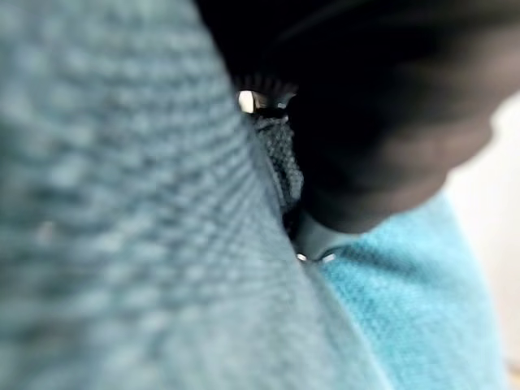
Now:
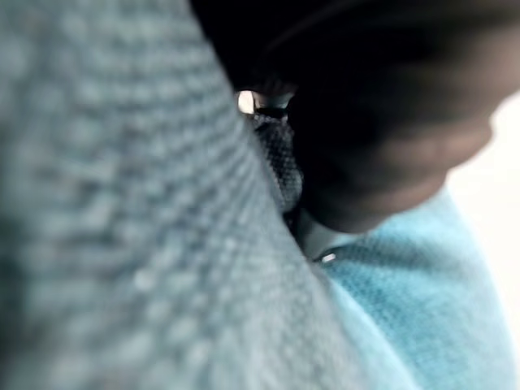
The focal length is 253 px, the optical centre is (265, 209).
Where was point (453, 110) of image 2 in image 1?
on the gripper
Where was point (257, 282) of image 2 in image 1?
moved
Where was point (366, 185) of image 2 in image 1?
on the gripper
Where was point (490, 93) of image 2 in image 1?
on the gripper
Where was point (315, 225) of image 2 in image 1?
on the gripper
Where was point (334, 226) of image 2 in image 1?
on the gripper
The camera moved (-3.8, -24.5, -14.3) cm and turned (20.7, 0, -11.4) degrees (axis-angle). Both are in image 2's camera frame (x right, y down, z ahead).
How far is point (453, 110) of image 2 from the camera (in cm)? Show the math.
In image 1: it moves with the camera, so can't triangulate
Estimated depth ≈ 4.7 cm
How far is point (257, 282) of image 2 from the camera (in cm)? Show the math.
In image 1: it moved, so can't triangulate
Estimated depth ≈ 5.0 cm
